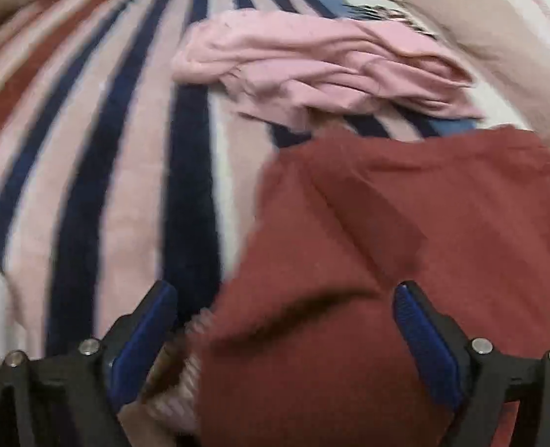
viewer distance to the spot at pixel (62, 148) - 0.18 m
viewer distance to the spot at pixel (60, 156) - 0.17 m
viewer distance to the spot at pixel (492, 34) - 0.31 m
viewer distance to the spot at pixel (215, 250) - 0.15 m
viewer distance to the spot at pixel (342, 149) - 0.17 m
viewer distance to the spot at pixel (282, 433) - 0.10 m
